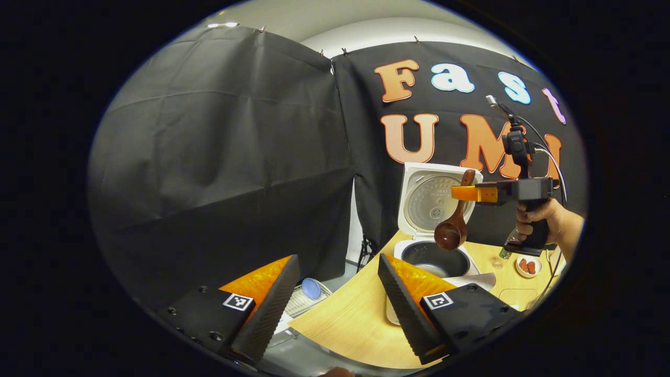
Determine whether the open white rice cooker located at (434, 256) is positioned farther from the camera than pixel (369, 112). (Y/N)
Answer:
N
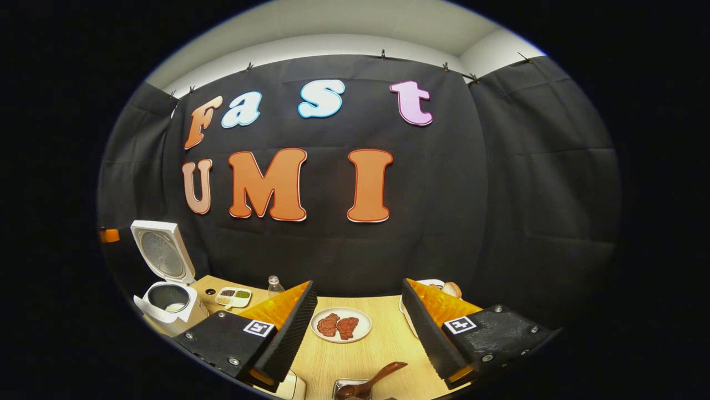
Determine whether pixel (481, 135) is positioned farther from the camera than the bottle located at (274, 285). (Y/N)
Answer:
Y
